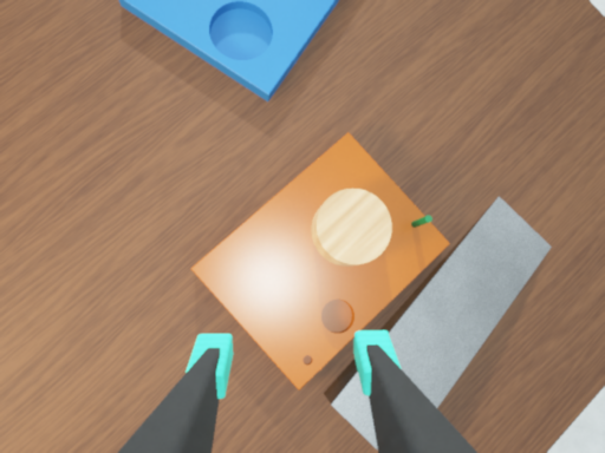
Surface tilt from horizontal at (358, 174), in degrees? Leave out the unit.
0
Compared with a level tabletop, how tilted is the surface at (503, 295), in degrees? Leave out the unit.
9
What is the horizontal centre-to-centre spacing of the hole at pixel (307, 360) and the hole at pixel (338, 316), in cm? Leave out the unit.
3.3
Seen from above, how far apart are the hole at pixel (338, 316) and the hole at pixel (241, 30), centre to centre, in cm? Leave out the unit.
20.3
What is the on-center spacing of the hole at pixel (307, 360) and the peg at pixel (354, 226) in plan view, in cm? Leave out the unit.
8.5
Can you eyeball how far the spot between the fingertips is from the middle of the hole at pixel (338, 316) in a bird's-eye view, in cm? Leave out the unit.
4.4
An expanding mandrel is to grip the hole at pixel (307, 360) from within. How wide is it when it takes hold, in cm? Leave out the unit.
0.6
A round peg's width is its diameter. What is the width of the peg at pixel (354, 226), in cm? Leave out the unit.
4.6
